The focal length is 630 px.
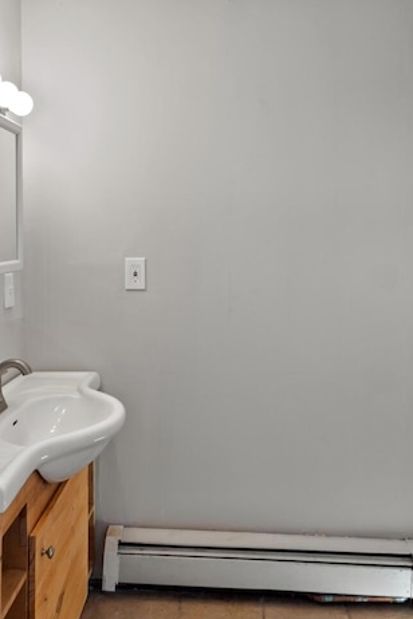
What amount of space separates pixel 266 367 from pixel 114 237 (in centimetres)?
76

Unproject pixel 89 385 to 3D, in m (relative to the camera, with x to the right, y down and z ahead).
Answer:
(-0.42, 0.26, 2.31)

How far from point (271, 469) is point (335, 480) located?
0.24m

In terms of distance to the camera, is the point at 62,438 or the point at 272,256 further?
the point at 272,256

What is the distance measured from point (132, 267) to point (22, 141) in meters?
0.63

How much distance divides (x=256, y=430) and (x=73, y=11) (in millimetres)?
1762

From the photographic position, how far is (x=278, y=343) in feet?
7.97

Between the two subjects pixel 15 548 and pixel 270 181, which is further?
pixel 270 181

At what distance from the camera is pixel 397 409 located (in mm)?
2442

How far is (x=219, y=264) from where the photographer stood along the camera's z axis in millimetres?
2399

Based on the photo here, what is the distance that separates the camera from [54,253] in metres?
2.41

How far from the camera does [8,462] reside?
1.53 metres

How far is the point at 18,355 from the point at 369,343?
1.33m

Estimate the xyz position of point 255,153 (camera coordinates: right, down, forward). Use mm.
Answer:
(187, -601, 2333)

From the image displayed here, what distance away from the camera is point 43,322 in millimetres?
2445

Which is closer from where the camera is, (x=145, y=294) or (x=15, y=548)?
(x=15, y=548)

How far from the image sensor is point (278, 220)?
2369mm

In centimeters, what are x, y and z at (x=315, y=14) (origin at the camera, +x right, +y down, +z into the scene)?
(42, -112, 224)

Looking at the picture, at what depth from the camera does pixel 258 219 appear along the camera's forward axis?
93.3 inches

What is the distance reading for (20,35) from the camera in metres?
2.29

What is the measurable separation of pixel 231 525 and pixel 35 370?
946 mm
